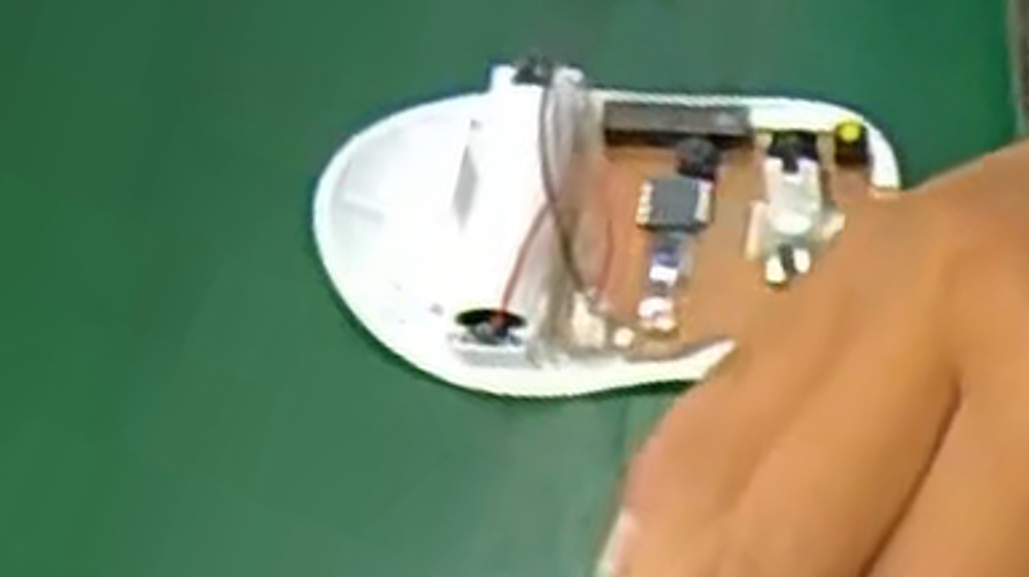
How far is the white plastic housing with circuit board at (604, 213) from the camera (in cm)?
34.7
